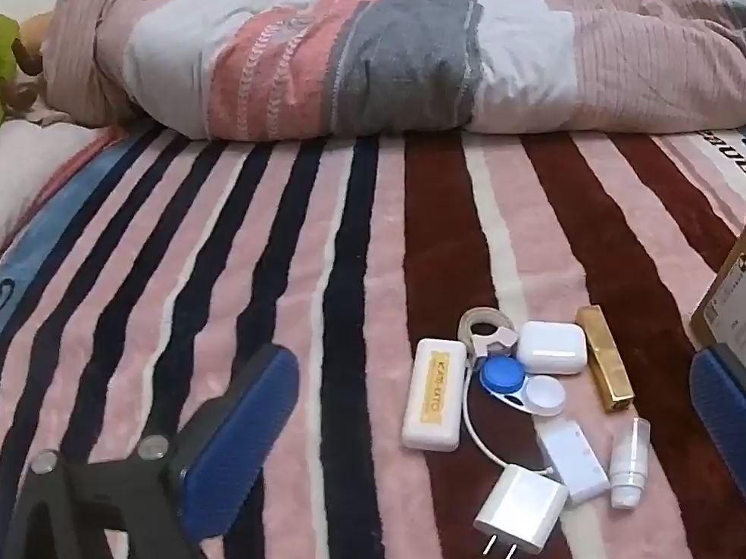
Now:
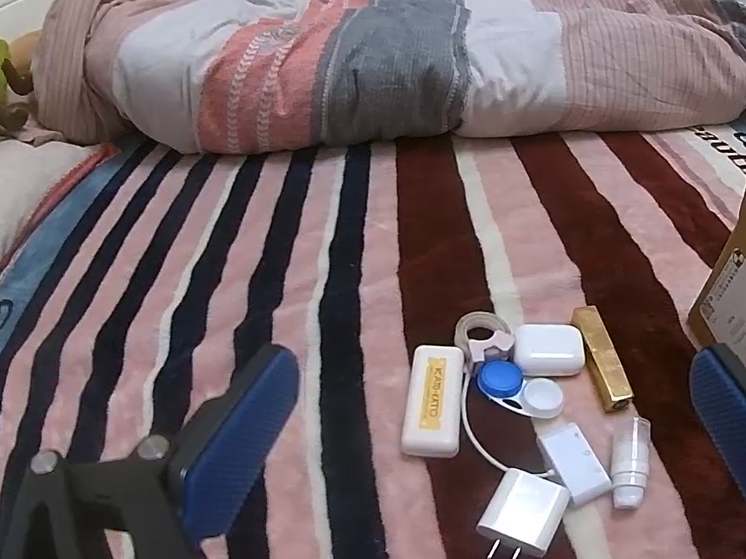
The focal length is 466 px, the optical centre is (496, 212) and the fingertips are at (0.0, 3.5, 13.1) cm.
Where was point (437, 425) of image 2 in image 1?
[438, 419]
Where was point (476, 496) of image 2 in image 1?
[475, 491]
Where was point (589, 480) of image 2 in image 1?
[588, 479]
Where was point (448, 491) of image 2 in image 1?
[447, 486]
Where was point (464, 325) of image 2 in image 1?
[468, 320]
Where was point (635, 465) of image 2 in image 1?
[634, 466]
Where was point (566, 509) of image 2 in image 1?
[563, 507]
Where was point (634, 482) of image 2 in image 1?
[632, 482]
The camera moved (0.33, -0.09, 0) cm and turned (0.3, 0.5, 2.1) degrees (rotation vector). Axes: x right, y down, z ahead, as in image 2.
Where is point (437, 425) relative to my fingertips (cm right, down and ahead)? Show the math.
Same point in image 1: (438, 419)
Lens distortion: too large to triangulate
Estimated depth ≈ 26.6 cm
Right of the camera ≈ -3.6 cm
Down from the camera ≈ 13.3 cm
From the fingertips = (right, down, depth) − fingertips = (-3.6, 13.3, 26.6) − (0.0, 3.5, 13.1) = (-3.6, 9.8, 13.5) cm
Would closing now pinch that exact spot? no
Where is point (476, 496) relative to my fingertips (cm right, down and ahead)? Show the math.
Same point in image 1: (475, 491)
Lens distortion: too large to triangulate
Estimated depth ≈ 24.3 cm
Right of the camera ≈ -1.2 cm
Down from the camera ≈ 17.1 cm
From the fingertips = (right, down, depth) − fingertips = (-1.2, 17.1, 24.3) − (0.0, 3.5, 13.1) = (-1.2, 13.6, 11.2) cm
Would closing now pinch that exact spot? no
